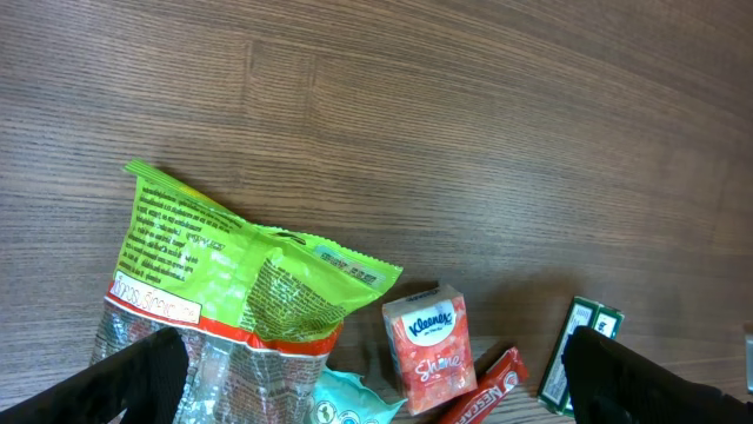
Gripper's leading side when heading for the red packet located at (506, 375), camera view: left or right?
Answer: Right.
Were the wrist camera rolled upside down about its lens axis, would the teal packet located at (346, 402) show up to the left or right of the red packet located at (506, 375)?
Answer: Right.
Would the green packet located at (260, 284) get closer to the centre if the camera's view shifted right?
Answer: No.
